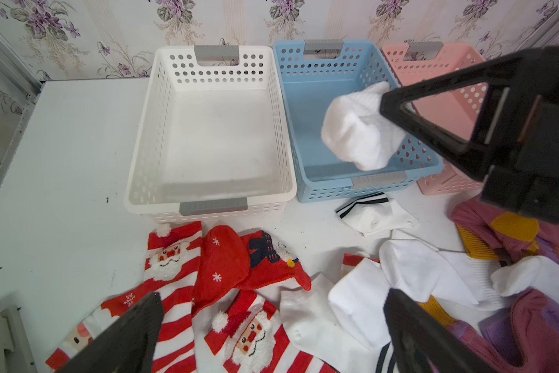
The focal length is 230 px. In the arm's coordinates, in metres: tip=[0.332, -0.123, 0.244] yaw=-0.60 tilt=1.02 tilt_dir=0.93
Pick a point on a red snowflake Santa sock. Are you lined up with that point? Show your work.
Red snowflake Santa sock: at (174, 245)
Going straight down, the gripper lands at: (263, 316)
Error right in the image: about -0.125 m
Error up in the image: about 0.079 m
Image right, in the arm's axes = (cos(yaw), sin(yaw)) = (cos(-0.60), sin(-0.60)) = (0.825, -0.565)
Image up, in the arm's axes = (-sin(yaw), cos(yaw)) = (0.565, 0.825)
Move = error right * image right + error up * image up = -0.125 * (0.825, -0.565) + 0.079 * (0.565, 0.825) = (-0.058, 0.136) m
New position = tip + move = (0.332, -0.123) + (-0.058, 0.136) = (0.274, 0.013) m
Length of the move = sqrt((-0.058)^2 + 0.136^2) = 0.148 m
Lined up (within 0.02 m)? 0.148 >= 0.02, so no
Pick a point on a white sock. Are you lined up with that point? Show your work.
White sock: at (316, 333)
Going straight down, the gripper lands at: (263, 316)
Error right in the image: about 0.065 m
Error up in the image: about -0.017 m
Image right, in the arm's axes = (cos(yaw), sin(yaw)) = (cos(-0.60), sin(-0.60)) = (0.825, -0.565)
Image up, in the arm's axes = (-sin(yaw), cos(yaw)) = (0.565, 0.825)
Move = error right * image right + error up * image up = 0.065 * (0.825, -0.565) + (-0.017) * (0.565, 0.825) = (0.044, -0.051) m
New position = tip + move = (0.332, -0.123) + (0.044, -0.051) = (0.376, -0.174) m
Length of the move = sqrt(0.044^2 + (-0.051)^2) = 0.067 m
Lined up (within 0.02 m)? 0.067 >= 0.02, so no
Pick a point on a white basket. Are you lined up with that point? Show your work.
White basket: at (212, 164)
Going straight down, the gripper lands at: (263, 316)
Error right in the image: about -0.092 m
Error up in the image: about 0.211 m
Image right, in the arm's axes = (cos(yaw), sin(yaw)) = (cos(-0.60), sin(-0.60)) = (0.825, -0.565)
Image up, in the arm's axes = (-sin(yaw), cos(yaw)) = (0.565, 0.825)
Move = error right * image right + error up * image up = -0.092 * (0.825, -0.565) + 0.211 * (0.565, 0.825) = (0.043, 0.226) m
New position = tip + move = (0.332, -0.123) + (0.043, 0.226) = (0.375, 0.103) m
Length of the move = sqrt(0.043^2 + 0.226^2) = 0.230 m
Lined up (within 0.02 m)? 0.230 >= 0.02, so no
